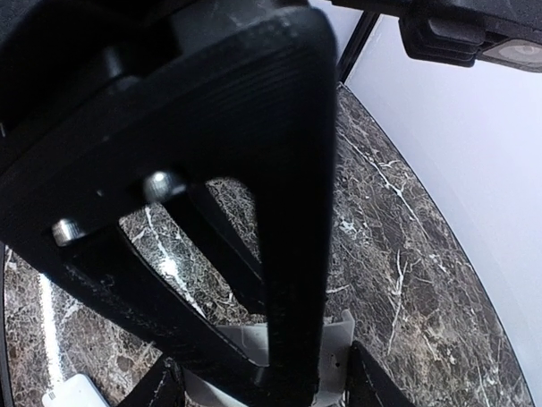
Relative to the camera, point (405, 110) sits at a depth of 25 inches.
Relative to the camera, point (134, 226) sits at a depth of 13 inches.
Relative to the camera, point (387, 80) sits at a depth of 26 inches.
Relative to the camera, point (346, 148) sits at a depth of 22 inches.
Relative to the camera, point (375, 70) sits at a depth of 27 inches.
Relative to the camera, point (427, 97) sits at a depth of 22 inches.
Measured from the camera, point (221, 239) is 4 inches away.
